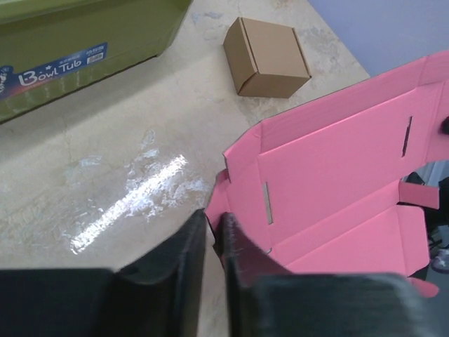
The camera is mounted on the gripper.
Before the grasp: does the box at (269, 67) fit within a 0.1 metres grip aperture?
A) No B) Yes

A) No

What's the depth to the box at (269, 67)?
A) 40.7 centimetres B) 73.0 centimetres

A) 40.7 centimetres

